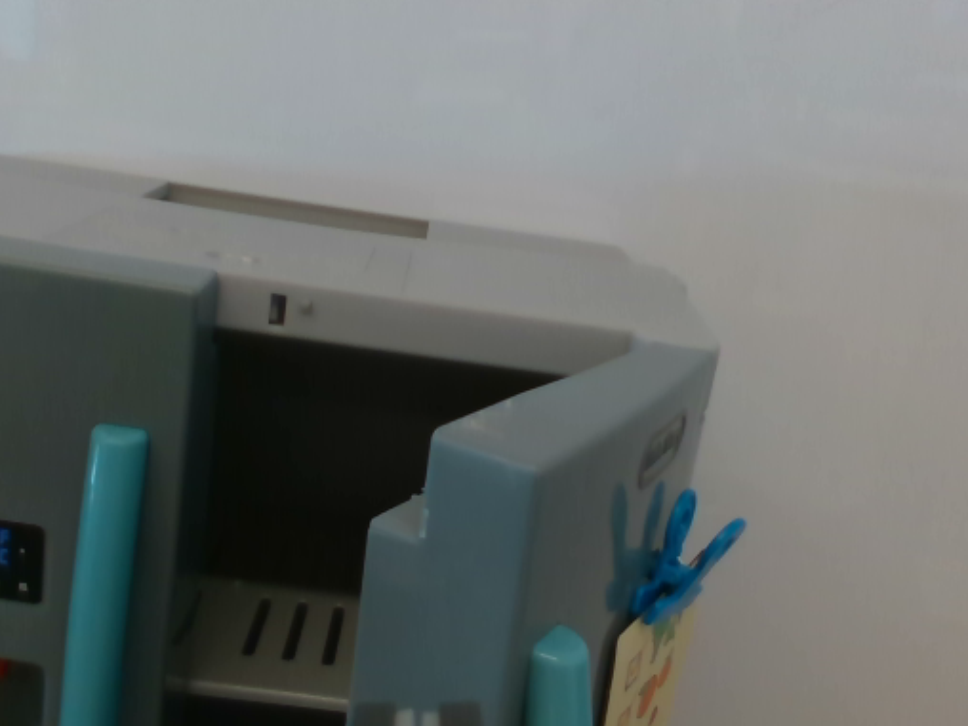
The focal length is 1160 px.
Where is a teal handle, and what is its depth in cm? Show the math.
Position in the image: (101, 620)
Opposite edges: (68, 624), (125, 630)
Apparent size = √((125 − 68)² + (630 − 624)²) = 57 px
Actual size ≈ 1.8 cm
Distance = focal length × actual size / apparent size = 1160 × 1.8 / 57 = 36.6 cm
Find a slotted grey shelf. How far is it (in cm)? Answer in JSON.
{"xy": [273, 637], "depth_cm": 51.1}
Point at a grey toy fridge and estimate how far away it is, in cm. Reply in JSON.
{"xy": [378, 279], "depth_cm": 41.9}
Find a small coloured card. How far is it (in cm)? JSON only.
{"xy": [645, 696], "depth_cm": 39.9}
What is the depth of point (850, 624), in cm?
63.1
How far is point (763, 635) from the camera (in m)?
0.635
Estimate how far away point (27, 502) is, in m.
0.385
